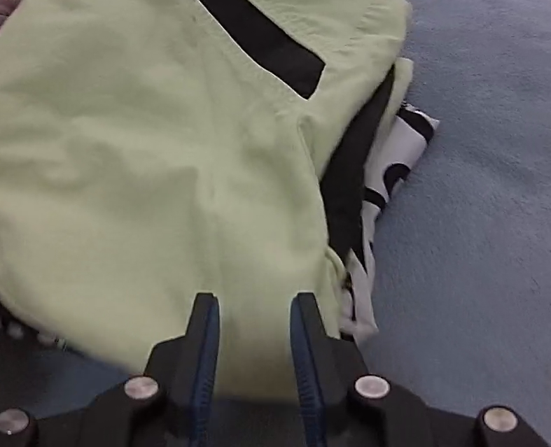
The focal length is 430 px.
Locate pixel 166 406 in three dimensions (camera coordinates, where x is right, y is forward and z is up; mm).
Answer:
(-20, 75, -35)

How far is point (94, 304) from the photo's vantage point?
0.171 m

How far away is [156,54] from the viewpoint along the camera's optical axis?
0.784 feet

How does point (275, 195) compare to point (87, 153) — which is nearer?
point (275, 195)

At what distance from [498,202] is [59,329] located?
257 mm

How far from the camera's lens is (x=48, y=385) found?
22.7 centimetres

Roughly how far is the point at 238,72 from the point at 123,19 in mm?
86

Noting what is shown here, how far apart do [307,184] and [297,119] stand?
3.8 cm

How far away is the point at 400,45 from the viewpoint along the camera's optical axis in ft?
0.750

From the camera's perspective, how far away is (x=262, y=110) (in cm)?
21.1

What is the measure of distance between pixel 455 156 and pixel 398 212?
0.062m

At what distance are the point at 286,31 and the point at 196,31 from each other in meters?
0.057

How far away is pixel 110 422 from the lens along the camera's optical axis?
0.213ft

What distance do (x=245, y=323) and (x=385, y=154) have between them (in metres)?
0.149

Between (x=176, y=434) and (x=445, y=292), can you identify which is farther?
(x=445, y=292)

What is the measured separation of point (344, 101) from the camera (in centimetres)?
20.4

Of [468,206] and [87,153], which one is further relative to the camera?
[468,206]

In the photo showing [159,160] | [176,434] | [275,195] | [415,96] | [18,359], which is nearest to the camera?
[176,434]

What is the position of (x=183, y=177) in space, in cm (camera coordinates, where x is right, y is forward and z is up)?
(-4.4, 19.9, 2.2)

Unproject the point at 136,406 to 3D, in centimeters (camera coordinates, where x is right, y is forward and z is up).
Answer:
(-2.4, 7.0, -3.4)

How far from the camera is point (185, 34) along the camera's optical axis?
0.248m

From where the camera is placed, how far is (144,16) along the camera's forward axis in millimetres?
243

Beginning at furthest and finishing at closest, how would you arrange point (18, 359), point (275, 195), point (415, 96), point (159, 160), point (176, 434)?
1. point (415, 96)
2. point (18, 359)
3. point (159, 160)
4. point (275, 195)
5. point (176, 434)
